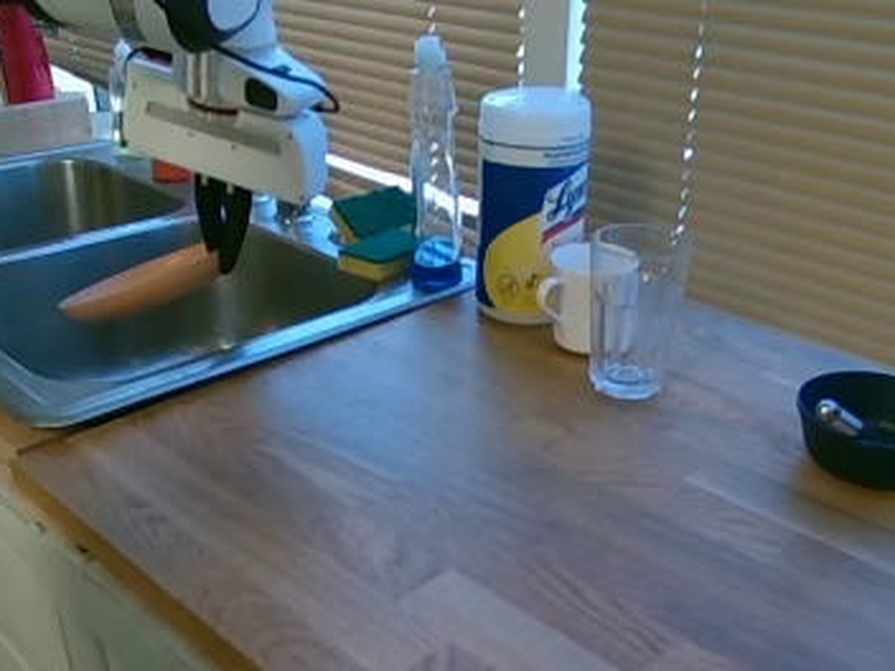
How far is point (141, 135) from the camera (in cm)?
91.9
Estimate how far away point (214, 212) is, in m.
0.936
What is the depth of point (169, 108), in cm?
89.4
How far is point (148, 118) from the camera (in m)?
0.906
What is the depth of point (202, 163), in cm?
90.6
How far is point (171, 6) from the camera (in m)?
0.710
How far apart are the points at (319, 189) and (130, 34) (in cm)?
20.1
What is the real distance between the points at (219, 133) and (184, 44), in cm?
14.8
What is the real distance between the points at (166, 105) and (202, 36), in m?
0.173
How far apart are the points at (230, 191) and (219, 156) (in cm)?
3.5
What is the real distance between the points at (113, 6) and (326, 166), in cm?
22.1
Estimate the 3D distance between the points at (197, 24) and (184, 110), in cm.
17.2
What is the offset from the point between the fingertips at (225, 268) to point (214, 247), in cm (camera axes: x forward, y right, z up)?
-2.1, -0.5, 1.5
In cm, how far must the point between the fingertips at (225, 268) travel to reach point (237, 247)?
2.7
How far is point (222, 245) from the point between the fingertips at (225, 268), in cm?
3.1
